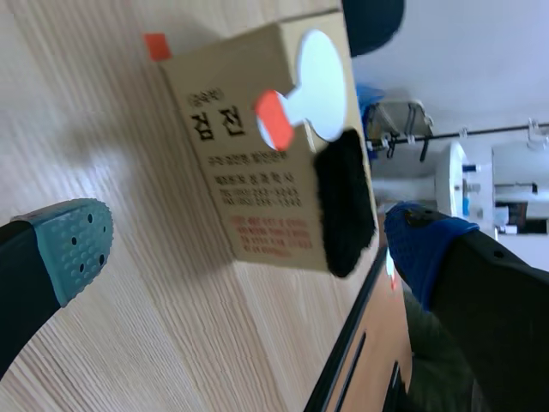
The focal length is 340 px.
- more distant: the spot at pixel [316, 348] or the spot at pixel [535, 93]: The spot at pixel [535, 93].
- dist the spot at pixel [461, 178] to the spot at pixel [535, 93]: 0.60m.
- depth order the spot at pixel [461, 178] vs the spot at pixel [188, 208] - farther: The spot at pixel [461, 178].
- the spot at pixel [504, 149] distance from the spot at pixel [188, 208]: 2.53m.
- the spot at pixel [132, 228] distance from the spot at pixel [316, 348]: 0.32m.
